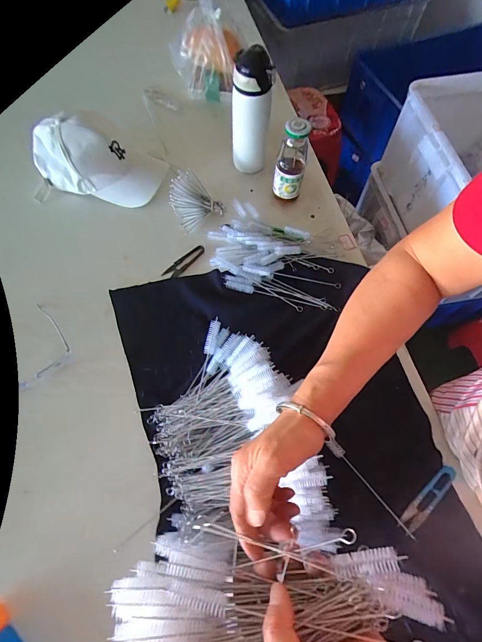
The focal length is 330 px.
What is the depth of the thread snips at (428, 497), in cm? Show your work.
Edges: (452, 467), (406, 527)
Actual span ≈ 11.1 cm
Span in pixels = √((452 - 406)² + (527 - 467)²) = 76 px
Depth = focal length × actual span / span in pixels = 330 × 11.1 / 76 = 48.2 cm
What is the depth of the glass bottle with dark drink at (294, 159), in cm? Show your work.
Edges: (302, 118), (282, 200)
Actual span ≈ 16.6 cm
Span in pixels = √((302 - 282)² + (200 - 118)²) = 84 px
Depth = focal length × actual span / span in pixels = 330 × 16.6 / 84 = 65.2 cm
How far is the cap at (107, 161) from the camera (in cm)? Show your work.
Edges: (32, 155), (165, 166)
Actual span ≈ 28.2 cm
Span in pixels = √((165 - 32)² + (166 - 155)²) = 133 px
Depth = focal length × actual span / span in pixels = 330 × 28.2 / 133 = 70.0 cm
